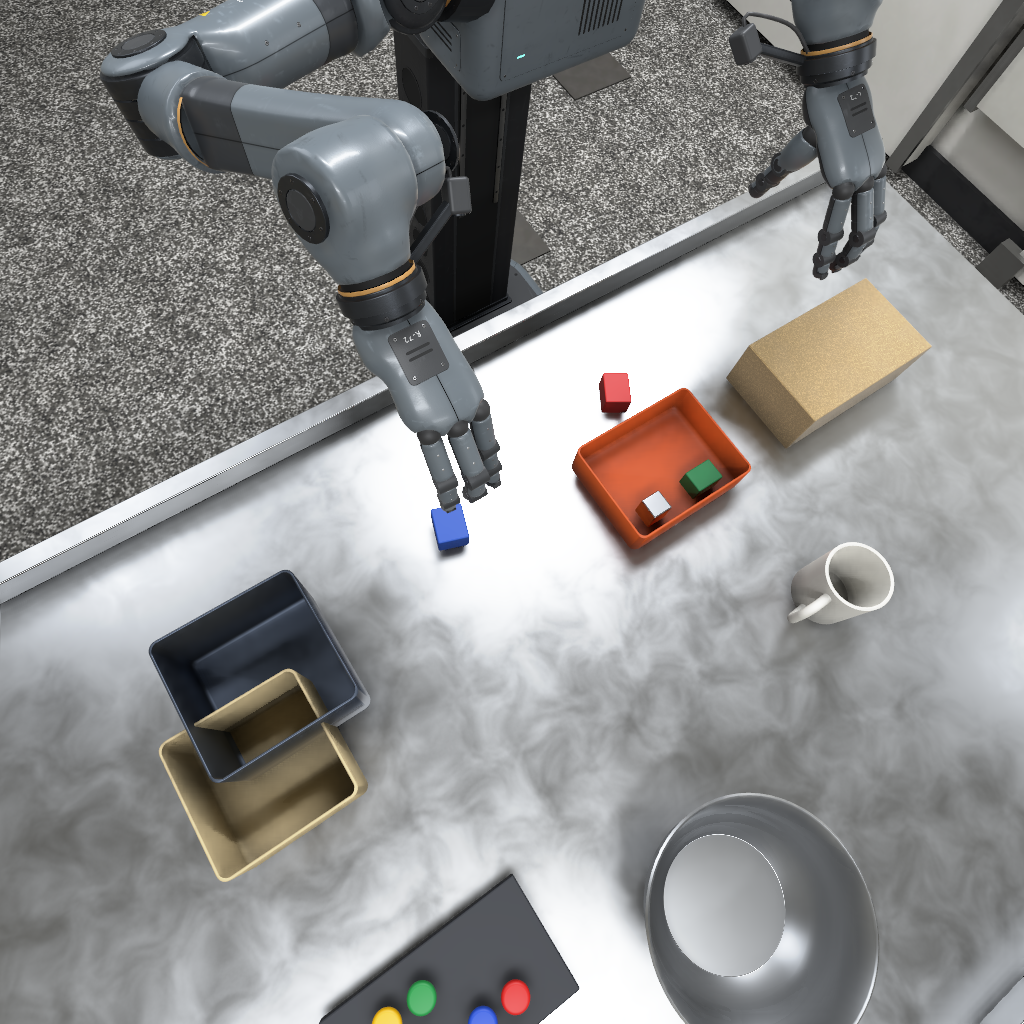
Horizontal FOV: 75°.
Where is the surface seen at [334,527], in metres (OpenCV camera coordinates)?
(-0.216, 0.019, 0.818)

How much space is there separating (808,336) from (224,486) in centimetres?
76.7

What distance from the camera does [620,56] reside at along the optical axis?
2.442 m

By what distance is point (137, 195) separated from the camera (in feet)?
6.684

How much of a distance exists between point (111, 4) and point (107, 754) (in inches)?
107.85

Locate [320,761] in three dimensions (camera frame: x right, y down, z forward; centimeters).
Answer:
(-20.4, 26.6, 71.6)

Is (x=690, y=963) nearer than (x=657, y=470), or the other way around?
(x=690, y=963)

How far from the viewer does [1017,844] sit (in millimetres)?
755

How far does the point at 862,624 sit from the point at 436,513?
1.783ft

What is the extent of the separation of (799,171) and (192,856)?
121.8 centimetres

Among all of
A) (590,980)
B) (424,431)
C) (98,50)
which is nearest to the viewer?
(424,431)

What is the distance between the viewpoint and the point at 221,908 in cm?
66.9

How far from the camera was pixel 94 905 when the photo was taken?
2.166ft

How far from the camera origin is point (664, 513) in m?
0.827

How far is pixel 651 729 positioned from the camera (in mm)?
765

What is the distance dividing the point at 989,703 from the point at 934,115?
2095mm

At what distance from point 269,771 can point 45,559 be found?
0.336 m

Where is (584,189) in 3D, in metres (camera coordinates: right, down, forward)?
(0.238, -1.057, 2.200)

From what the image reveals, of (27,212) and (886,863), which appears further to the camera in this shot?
(27,212)

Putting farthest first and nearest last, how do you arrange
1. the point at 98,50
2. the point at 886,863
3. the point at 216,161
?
the point at 98,50 → the point at 886,863 → the point at 216,161

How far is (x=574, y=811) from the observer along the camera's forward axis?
72.8cm

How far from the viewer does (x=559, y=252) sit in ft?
6.887

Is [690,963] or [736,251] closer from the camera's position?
[690,963]
